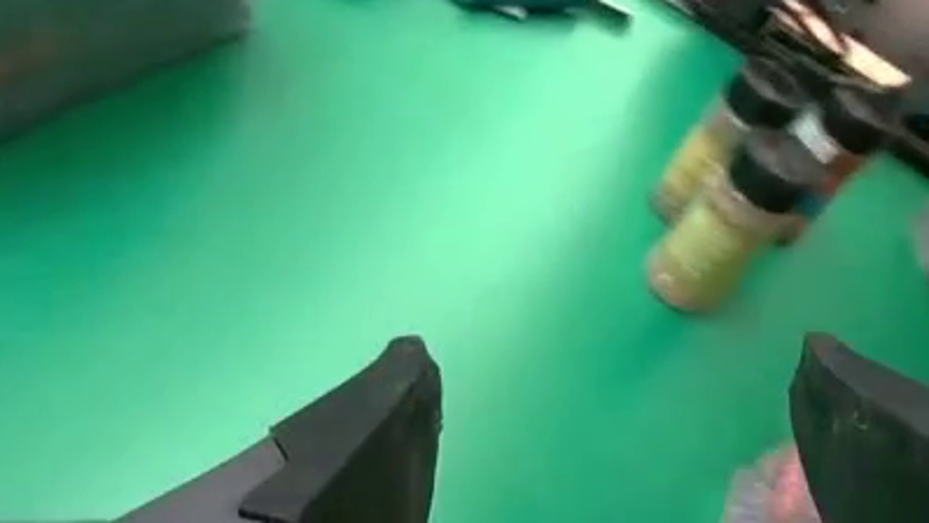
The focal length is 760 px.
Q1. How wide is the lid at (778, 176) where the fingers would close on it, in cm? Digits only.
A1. 3.9

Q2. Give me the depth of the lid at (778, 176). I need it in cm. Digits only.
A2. 35.7

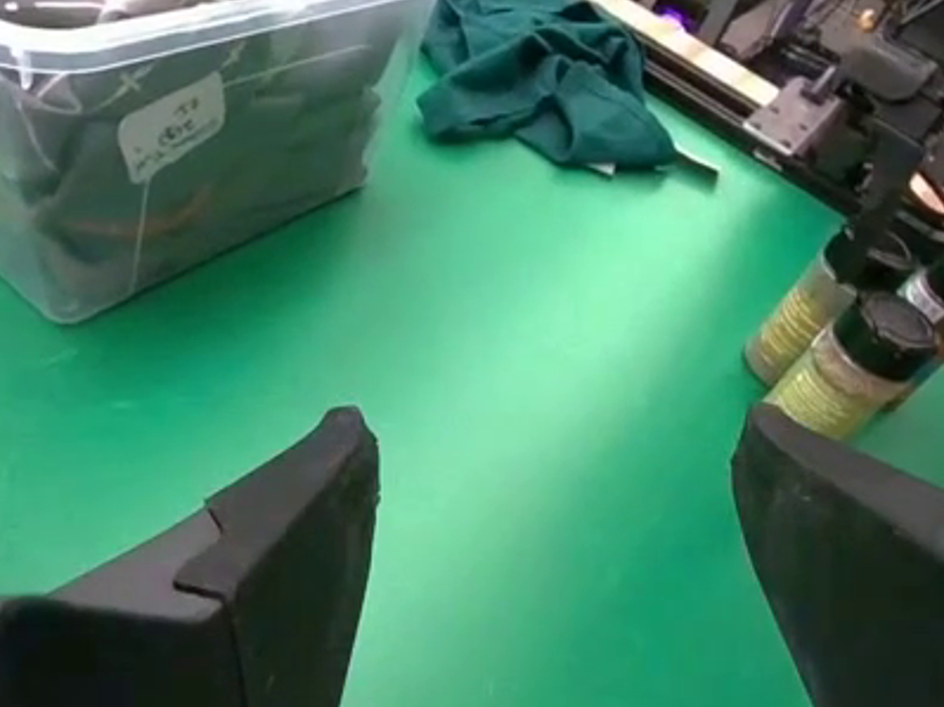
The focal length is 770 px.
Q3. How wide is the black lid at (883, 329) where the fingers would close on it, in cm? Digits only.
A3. 4.0

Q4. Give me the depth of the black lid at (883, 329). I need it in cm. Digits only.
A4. 35.2

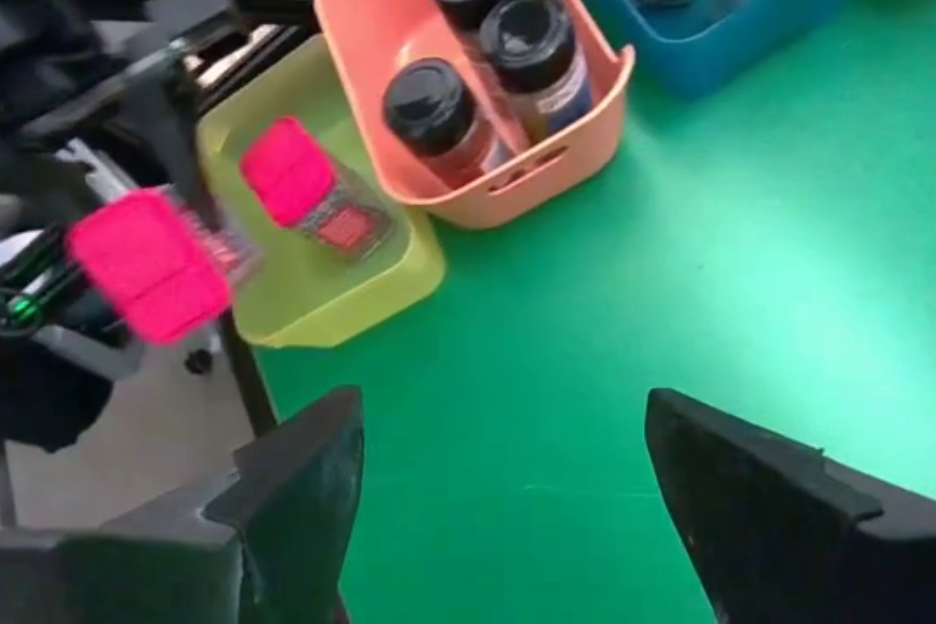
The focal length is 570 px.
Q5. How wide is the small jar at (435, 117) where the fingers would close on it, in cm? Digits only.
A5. 4.0

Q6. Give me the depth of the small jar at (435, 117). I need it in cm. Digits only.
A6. 27.4

